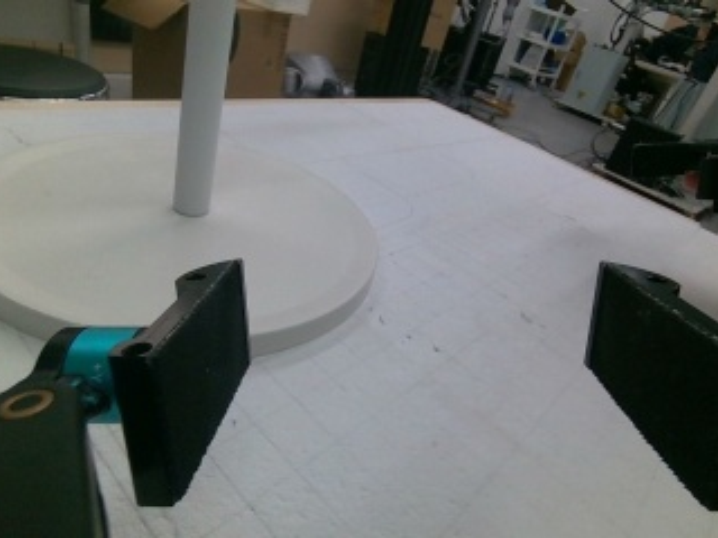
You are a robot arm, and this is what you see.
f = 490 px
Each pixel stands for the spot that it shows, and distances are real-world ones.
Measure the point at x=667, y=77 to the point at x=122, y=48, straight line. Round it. Approximately 444 cm
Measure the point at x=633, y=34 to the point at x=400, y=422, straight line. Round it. Approximately 534 cm
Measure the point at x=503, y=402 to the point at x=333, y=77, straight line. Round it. Approximately 255 cm
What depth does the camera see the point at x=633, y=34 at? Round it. Approximately 436 cm
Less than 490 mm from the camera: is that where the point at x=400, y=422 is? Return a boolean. True
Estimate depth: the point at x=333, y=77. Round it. Approximately 253 cm
